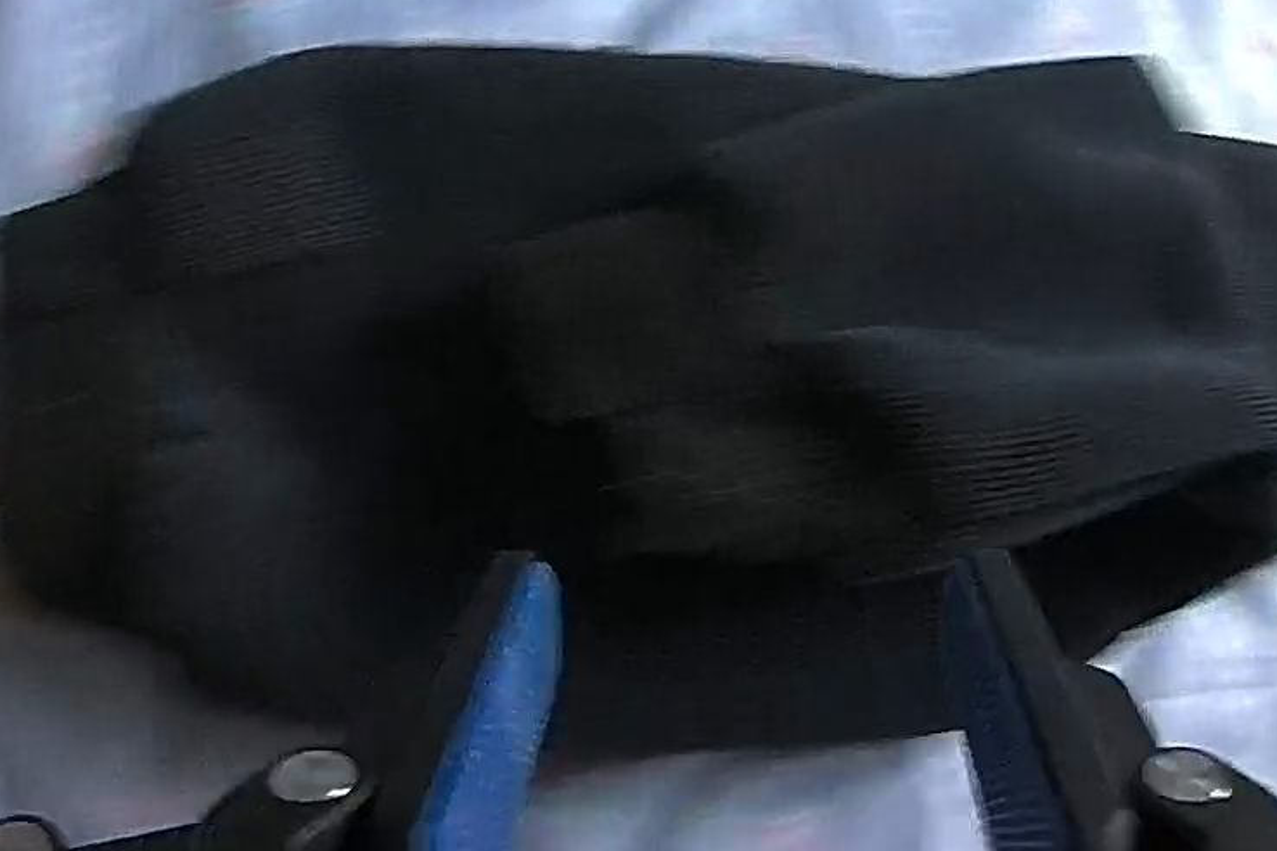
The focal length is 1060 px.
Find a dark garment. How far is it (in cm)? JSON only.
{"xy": [737, 341], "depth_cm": 21.6}
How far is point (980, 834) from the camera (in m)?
0.26
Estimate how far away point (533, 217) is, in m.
0.23
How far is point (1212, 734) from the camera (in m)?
0.28
